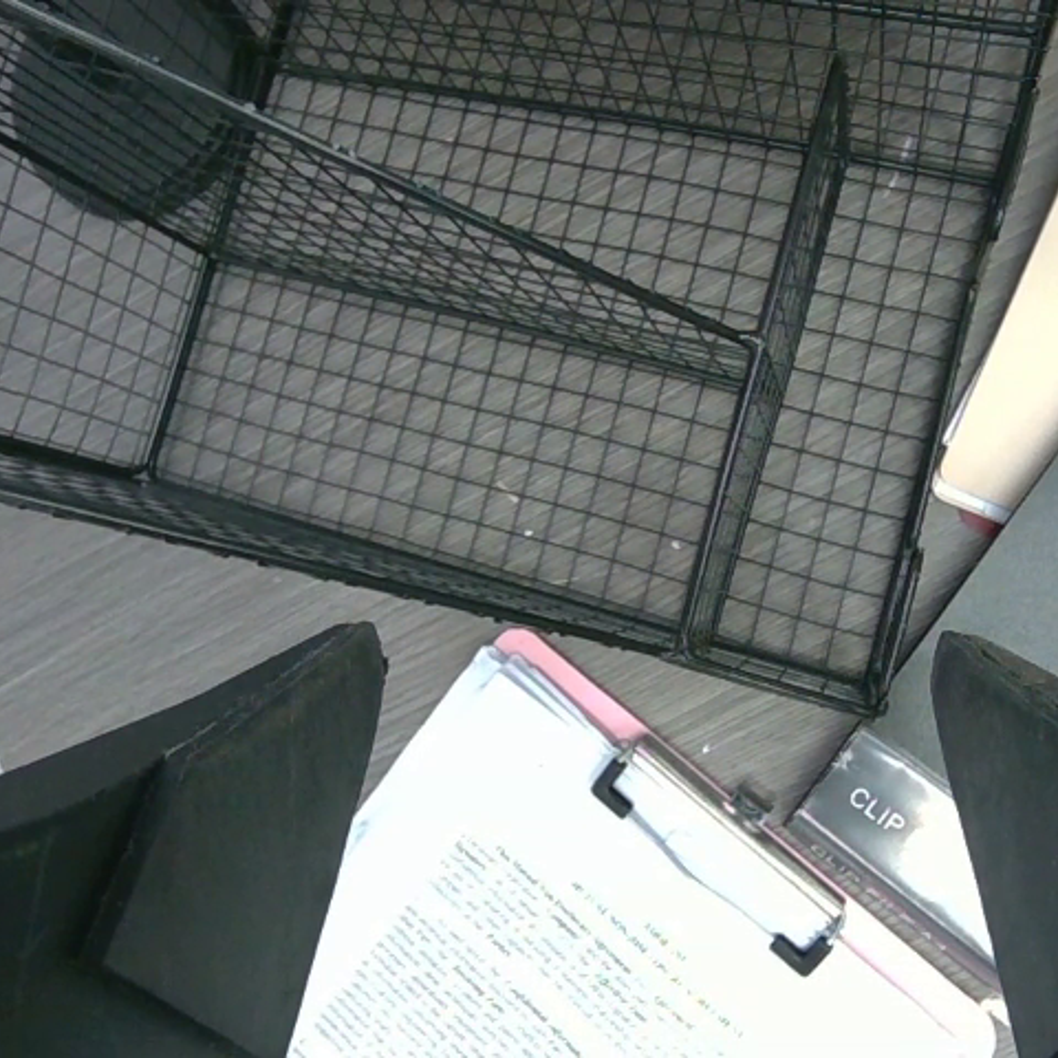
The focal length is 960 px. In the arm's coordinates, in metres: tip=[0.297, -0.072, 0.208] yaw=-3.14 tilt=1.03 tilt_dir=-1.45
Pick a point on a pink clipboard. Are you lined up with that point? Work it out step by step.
Pink clipboard: pixel (867, 937)
Spot straight below the gripper: (763, 663)
Gap right in the picture ≈ 0.034 m
Gap up in the picture ≈ -0.091 m
Picture right, in the arm's axes = (cos(yaw), sin(yaw)) = (cos(-3.14), sin(-3.14)) = (-1.000, -0.002)
Picture up, in the arm's axes = (-sin(yaw), cos(yaw)) = (0.002, -1.000)
Move = gap right · picture right + gap up · picture up = 0.034 · (-1.000, -0.002) + (-0.091) · (0.002, -1.000) = (-0.034, 0.091) m
New position = tip + move = (0.297, -0.072) + (-0.034, 0.091) = (0.263, 0.019) m
Distance to move = √((-0.034)² + 0.091²) = 0.097 m
Lined up (within 0.02 m)? 0.097 ≥ 0.02, so no
